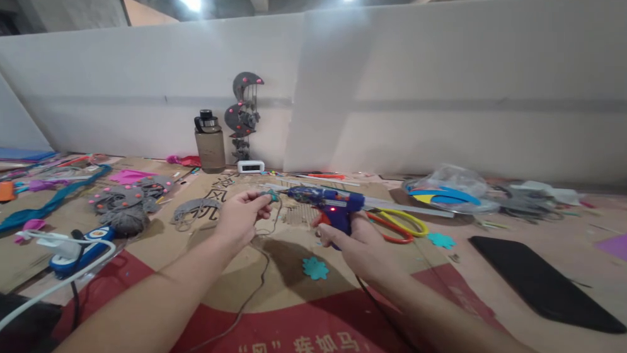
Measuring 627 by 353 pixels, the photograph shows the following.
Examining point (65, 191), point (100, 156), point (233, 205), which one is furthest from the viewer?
point (100, 156)

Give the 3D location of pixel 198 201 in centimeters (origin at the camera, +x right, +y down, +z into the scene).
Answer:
(-26.8, 8.2, 42.2)

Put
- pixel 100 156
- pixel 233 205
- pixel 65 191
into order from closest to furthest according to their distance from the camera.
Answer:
pixel 233 205 → pixel 65 191 → pixel 100 156

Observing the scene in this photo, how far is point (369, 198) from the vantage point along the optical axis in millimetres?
568

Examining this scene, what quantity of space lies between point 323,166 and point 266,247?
409 mm

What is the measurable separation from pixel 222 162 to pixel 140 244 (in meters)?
0.38

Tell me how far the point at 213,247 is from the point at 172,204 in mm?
269

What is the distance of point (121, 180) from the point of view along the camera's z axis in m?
0.44

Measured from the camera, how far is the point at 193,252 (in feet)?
0.71

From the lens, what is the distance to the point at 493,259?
1.583 feet

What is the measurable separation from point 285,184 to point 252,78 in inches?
14.29

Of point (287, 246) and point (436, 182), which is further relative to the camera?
point (436, 182)

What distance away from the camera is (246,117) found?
51.0 centimetres

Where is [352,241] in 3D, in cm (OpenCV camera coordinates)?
(4.3, 10.6, 27.5)

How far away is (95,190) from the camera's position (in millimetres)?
381

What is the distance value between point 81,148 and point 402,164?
46.05 inches

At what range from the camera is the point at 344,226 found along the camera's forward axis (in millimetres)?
299

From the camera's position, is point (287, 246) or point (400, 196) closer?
point (287, 246)

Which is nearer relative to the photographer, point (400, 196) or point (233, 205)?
point (233, 205)

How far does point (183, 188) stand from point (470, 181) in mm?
712

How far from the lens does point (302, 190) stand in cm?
30.7

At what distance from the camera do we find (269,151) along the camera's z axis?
0.61 metres

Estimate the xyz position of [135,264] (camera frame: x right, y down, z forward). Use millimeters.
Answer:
(-281, 195, 252)
